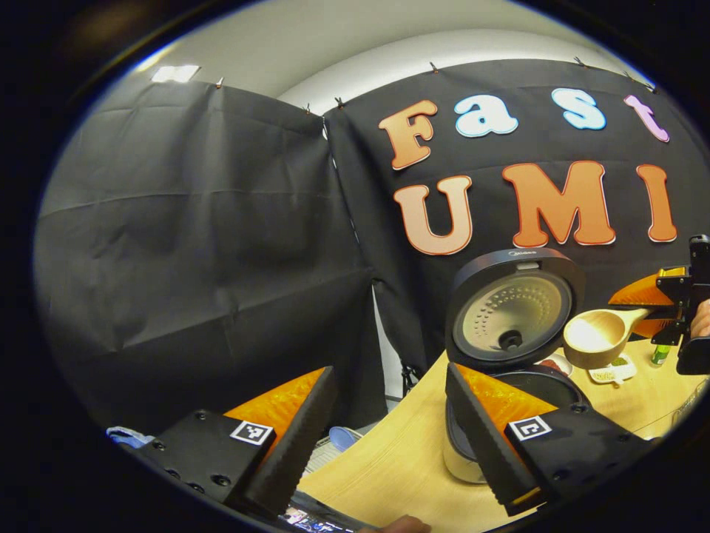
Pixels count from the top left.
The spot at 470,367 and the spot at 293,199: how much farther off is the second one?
47.7 centimeters.

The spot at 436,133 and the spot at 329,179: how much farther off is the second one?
29.0 centimeters.

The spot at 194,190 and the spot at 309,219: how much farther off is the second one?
36.7 centimeters.

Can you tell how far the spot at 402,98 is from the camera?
81.6 centimeters.

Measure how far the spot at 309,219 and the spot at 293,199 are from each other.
10.9 centimeters.

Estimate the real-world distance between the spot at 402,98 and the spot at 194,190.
95.9 centimeters.

